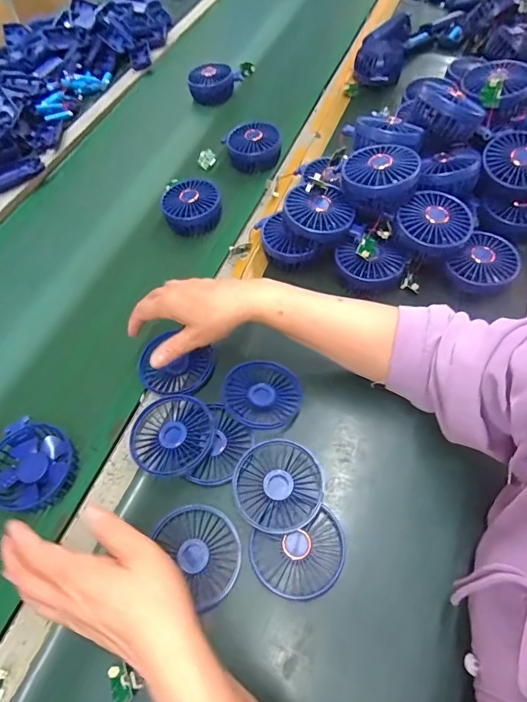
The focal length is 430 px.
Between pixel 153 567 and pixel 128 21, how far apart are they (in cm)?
108.4

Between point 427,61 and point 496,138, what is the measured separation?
0.380 m

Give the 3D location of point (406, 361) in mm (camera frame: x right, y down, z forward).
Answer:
(138, 11, 414)

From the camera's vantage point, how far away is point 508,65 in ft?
1.857

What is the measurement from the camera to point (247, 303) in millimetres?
403

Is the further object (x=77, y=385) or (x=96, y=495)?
(x=77, y=385)

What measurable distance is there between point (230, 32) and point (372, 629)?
1.220 metres

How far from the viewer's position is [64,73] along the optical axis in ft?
2.729

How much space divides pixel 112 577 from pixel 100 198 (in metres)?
0.717

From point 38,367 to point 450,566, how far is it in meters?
0.650

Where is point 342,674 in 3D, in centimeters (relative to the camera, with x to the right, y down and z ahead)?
(6.5, 26.6, 35.1)

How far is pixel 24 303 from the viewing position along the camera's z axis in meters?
0.702

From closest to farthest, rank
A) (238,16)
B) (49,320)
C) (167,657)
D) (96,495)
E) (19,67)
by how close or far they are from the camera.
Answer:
(167,657) → (96,495) → (49,320) → (19,67) → (238,16)

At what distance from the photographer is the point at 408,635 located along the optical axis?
36.5 centimetres

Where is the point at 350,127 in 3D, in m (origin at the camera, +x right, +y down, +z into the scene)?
(0.114, -0.292, 0.560)

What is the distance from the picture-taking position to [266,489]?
1.377 ft

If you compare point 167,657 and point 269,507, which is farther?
point 269,507

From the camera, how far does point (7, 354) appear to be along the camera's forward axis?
68.4 centimetres

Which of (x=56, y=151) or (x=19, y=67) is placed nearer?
(x=56, y=151)

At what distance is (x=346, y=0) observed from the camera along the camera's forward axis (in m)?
1.090

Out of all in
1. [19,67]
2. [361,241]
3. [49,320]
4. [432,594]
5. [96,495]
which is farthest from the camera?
[19,67]

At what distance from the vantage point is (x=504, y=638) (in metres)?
0.262

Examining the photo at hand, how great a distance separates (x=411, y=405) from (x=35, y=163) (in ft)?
2.358
